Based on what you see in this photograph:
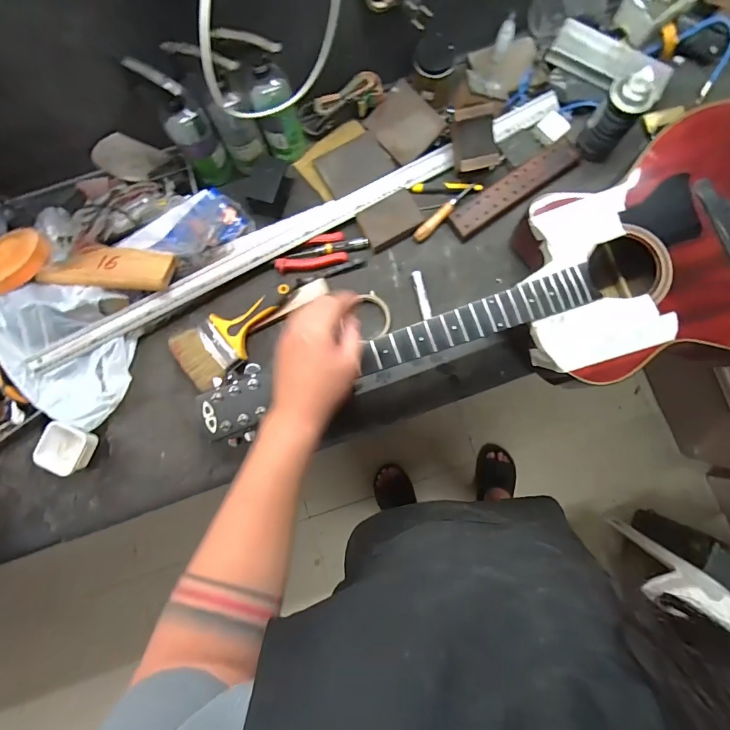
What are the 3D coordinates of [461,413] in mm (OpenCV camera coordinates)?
(322, 161, 1399)

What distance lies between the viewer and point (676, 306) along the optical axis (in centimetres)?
64.6

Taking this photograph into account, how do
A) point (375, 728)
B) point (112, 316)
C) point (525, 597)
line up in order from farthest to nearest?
point (112, 316)
point (525, 597)
point (375, 728)

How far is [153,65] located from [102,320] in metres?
0.388

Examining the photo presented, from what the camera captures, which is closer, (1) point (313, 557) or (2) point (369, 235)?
(2) point (369, 235)

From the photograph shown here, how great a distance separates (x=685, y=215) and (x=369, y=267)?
478mm

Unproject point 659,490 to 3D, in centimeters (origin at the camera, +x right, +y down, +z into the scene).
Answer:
(98.5, 41.9, 140.1)

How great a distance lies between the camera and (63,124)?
677 millimetres

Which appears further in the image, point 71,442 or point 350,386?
point 71,442

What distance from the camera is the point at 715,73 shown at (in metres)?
0.721

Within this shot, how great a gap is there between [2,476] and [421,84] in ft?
3.321

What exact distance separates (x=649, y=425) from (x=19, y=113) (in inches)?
69.29

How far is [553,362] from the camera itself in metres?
0.596

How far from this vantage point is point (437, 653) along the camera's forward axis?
8.85 inches

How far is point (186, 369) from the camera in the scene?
70.2cm

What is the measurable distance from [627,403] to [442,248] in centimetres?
107.5

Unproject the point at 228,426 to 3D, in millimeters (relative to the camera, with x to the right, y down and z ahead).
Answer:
(-207, 93, 639)

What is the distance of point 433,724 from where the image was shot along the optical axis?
0.187 m

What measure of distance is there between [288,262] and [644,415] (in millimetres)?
1319

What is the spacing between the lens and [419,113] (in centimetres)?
74.4

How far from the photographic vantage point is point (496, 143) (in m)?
0.729

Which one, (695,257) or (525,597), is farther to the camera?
(695,257)

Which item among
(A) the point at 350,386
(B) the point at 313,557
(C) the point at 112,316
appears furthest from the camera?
(B) the point at 313,557
